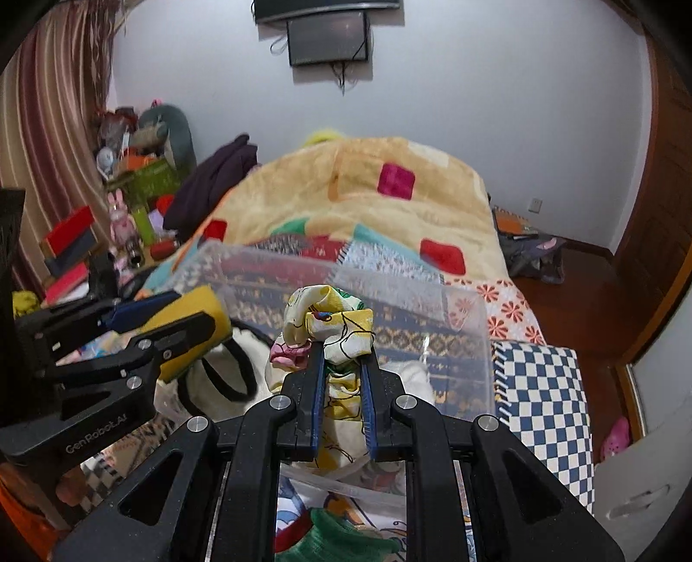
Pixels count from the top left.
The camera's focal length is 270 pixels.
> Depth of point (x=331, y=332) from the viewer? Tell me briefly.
It's 108 mm away.
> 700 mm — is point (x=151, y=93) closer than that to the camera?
no
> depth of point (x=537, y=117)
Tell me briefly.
It's roughly 916 mm from the lens.
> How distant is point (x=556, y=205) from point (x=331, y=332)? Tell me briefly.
Roughly 1846 mm.
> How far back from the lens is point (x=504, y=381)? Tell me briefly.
Around 209 mm.
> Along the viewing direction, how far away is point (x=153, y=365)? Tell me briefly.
Its depth is about 97 mm.
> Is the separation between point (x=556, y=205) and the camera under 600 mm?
no
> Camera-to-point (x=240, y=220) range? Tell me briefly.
Around 608 mm.
